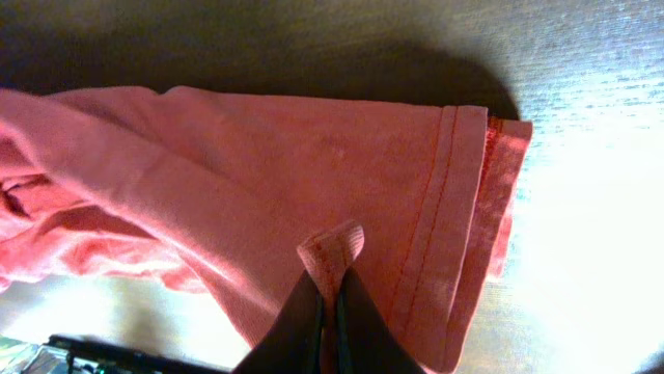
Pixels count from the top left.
point (506, 113) depth (from camera):
16 cm.
point (646, 143) z distance from camera:
15 cm.
spatial distance point (638, 58) to point (506, 113):
5 cm.
est. distance point (646, 143) to point (214, 130):
21 cm.
depth of point (638, 181):
16 cm.
real distance point (334, 194) to point (638, 181):
15 cm.
